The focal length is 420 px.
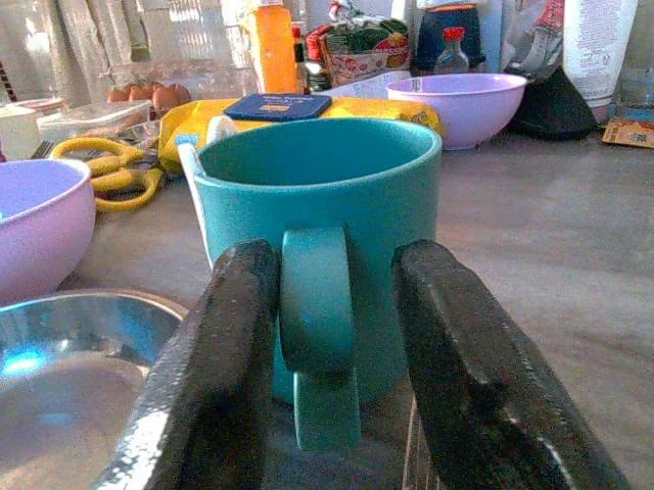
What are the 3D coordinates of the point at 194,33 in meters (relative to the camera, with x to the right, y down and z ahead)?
(-0.227, -0.355, 0.703)

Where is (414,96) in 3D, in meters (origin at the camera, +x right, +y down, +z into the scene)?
(0.077, -0.126, 0.362)

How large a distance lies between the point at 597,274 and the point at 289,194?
7.10 inches

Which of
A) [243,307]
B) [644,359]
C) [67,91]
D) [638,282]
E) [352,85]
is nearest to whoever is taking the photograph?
[243,307]

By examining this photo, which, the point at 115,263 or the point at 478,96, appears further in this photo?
the point at 478,96

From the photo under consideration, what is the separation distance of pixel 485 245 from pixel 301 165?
0.419ft

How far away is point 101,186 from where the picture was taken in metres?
0.33

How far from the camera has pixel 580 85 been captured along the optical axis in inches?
15.75

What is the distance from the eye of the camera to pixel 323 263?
0.297ft

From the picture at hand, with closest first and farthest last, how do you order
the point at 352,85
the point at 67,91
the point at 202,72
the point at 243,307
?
the point at 243,307 < the point at 352,85 < the point at 202,72 < the point at 67,91

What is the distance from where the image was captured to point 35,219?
0.19 metres

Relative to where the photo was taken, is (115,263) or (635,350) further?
(115,263)

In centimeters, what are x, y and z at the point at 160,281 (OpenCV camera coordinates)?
(-9.3, 2.3, 23.1)

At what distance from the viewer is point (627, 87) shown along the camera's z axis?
40.0cm

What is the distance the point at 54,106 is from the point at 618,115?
72.6cm

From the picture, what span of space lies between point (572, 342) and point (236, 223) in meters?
0.14

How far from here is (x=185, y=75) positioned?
719mm

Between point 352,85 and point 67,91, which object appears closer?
point 352,85

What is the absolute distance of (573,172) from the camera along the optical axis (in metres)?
0.33

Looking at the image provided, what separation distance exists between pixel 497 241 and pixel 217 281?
20.3 centimetres

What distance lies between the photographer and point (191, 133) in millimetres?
361

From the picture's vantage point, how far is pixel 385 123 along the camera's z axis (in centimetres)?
15.5

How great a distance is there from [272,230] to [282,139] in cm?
7.1
